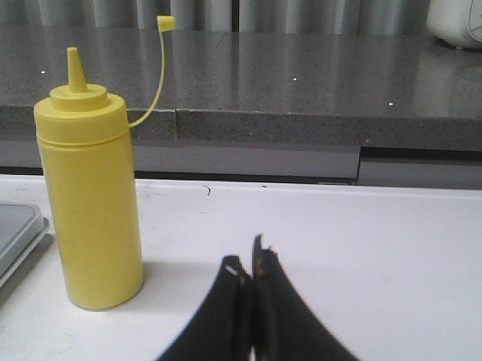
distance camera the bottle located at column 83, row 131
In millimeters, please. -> 294 mm
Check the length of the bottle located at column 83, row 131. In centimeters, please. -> 20.0 cm
